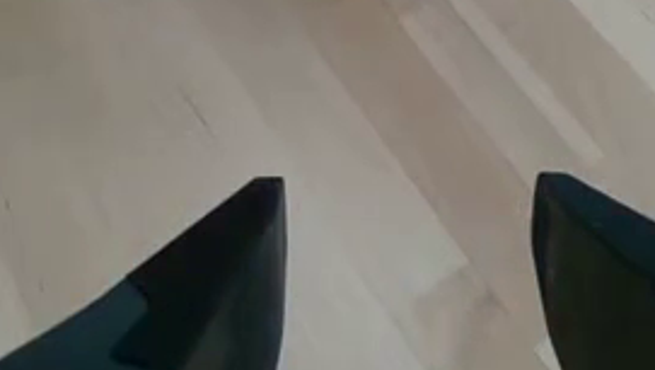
Q1. What's the camera depth reading for the surface at <68, 37>, in cm?
A1. Approx. 42.8 cm.

Q2. Estimate the distance that separates the surface at <525, 233> and the surface at <581, 230>. (in cm)
A2. Approx. 30.5 cm.

Q3. Is the surface at <525, 233> nearer than 93 cm to the camera or not? (Y/N)
A3. Y.

Q4. Guess how far the surface at <305, 20> is from the lens. (in cm)
A4. Approx. 43.4 cm.

